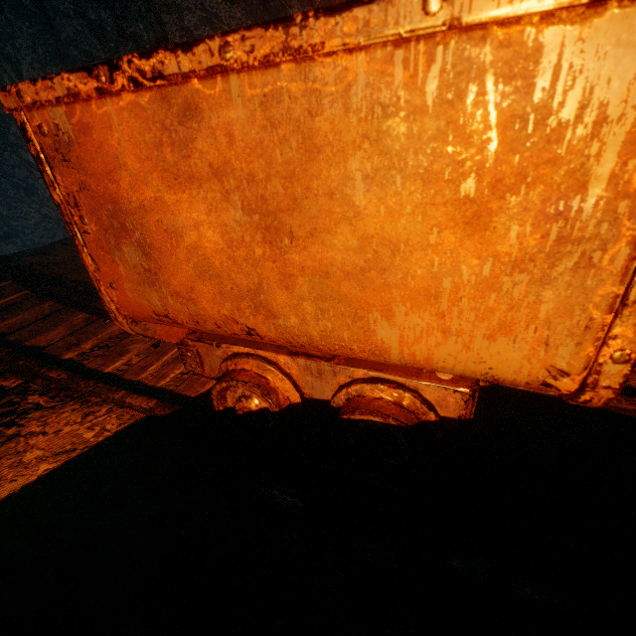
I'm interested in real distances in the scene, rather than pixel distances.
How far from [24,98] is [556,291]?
130 cm

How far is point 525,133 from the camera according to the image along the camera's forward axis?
49 centimetres

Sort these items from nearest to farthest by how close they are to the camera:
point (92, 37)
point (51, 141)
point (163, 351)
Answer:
1. point (51, 141)
2. point (163, 351)
3. point (92, 37)

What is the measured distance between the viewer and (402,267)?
666 mm

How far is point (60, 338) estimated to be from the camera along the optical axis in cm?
256

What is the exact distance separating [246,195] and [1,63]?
6.23 meters

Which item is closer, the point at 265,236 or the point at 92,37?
the point at 265,236

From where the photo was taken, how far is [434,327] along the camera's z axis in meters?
0.71

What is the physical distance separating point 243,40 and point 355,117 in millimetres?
235

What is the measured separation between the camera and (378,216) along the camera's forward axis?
632mm

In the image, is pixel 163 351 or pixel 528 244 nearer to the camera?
pixel 528 244

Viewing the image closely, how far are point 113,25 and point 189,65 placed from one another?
4502mm

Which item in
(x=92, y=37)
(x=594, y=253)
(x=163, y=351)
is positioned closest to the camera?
(x=594, y=253)

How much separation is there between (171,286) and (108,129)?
415 mm

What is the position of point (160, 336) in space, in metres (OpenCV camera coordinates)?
(-0.67, 0.08, 1.35)

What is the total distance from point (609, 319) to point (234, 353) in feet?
4.07

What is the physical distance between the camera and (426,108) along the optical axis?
1.70 feet

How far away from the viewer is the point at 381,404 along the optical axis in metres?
1.09

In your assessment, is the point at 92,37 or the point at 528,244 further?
the point at 92,37

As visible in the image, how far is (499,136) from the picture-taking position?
501 mm

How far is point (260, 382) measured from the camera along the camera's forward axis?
1.27 m

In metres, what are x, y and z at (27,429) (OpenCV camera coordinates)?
(-1.48, 0.57, 1.62)

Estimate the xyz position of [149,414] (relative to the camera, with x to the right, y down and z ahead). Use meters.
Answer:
(-0.91, 0.52, 1.72)
